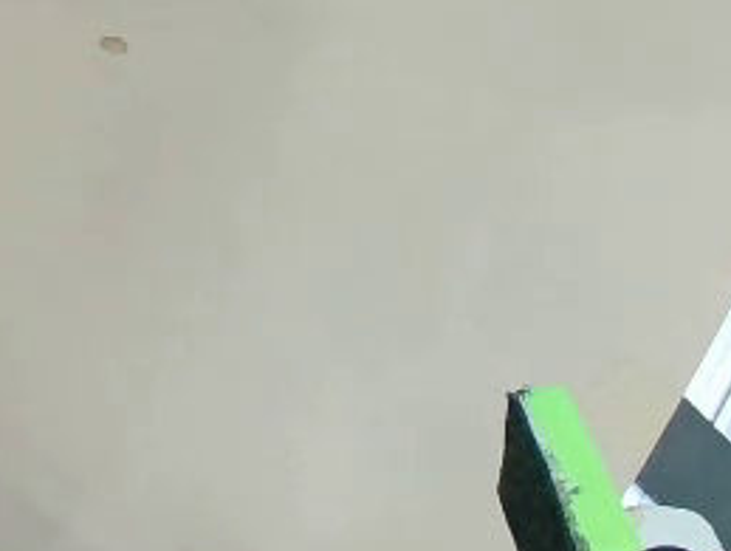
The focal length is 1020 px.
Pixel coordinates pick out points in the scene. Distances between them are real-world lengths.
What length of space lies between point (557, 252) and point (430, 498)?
0.141 metres

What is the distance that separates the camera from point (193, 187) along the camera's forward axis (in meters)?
0.522

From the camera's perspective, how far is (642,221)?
0.537 m

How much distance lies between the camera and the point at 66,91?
1.739ft

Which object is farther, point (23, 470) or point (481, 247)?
point (481, 247)

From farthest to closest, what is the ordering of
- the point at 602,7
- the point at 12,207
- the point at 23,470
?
the point at 602,7
the point at 12,207
the point at 23,470

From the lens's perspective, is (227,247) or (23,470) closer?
(23,470)

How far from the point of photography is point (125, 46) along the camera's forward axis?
540 millimetres

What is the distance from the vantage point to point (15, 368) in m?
0.490

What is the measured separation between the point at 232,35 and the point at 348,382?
0.655 ft

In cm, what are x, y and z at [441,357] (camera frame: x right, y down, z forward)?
(3.9, 4.1, 51.1)

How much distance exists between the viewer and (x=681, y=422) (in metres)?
0.646

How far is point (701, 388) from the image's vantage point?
25.94 inches

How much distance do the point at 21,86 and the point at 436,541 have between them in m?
0.326

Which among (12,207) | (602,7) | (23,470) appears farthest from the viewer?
(602,7)

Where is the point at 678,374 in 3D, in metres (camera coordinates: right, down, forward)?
(0.164, 0.054, 0.518)

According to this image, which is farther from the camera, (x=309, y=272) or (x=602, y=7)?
(x=602, y=7)

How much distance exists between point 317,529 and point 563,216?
203 mm

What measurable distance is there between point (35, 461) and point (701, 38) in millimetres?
435

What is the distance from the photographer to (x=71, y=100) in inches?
20.83

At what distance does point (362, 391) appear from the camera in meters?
0.503

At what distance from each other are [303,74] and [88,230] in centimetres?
14.2

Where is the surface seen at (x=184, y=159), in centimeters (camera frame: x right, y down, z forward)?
(-9.4, -6.0, 52.6)
